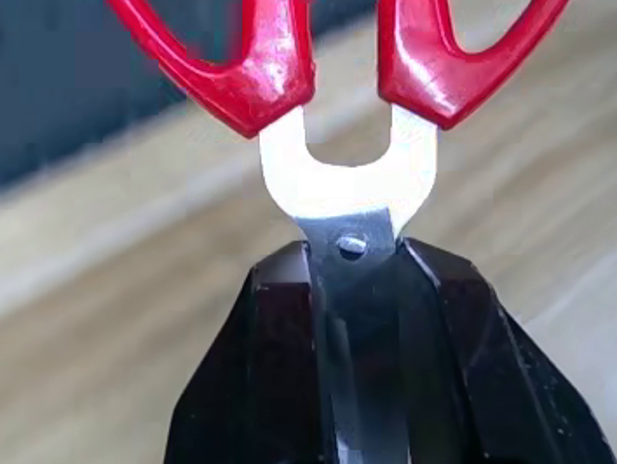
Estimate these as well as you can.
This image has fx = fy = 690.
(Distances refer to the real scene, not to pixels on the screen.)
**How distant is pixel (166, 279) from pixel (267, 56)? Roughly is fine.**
~19 cm

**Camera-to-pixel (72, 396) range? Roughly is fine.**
~24 cm

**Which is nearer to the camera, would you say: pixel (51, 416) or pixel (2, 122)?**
pixel (51, 416)

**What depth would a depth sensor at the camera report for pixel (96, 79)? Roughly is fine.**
~31 cm

